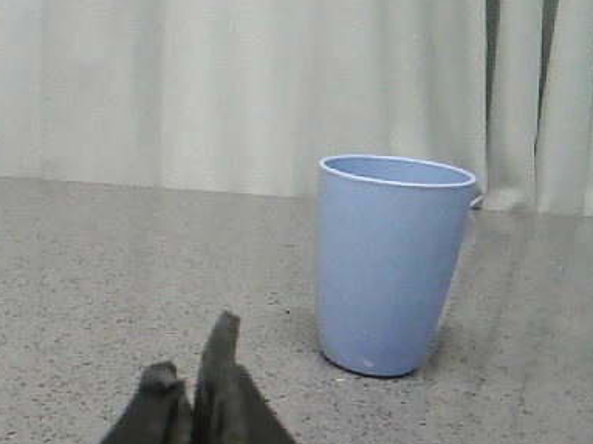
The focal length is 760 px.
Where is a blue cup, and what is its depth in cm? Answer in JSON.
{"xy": [390, 211], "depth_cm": 35.8}
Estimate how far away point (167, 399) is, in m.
0.108
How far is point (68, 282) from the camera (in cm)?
50.5
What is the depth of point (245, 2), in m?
0.748
